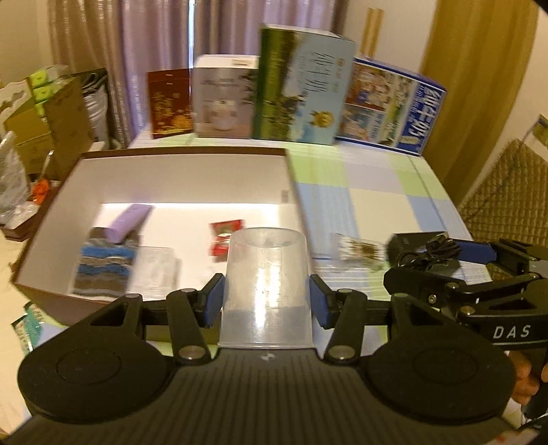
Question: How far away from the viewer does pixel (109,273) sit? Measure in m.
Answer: 0.292

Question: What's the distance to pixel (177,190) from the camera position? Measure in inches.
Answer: 15.9

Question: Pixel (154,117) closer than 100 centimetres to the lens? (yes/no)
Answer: yes

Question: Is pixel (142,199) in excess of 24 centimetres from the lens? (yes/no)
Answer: yes

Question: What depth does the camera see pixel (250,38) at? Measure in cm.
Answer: 112.0

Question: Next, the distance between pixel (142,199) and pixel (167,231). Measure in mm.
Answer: 84

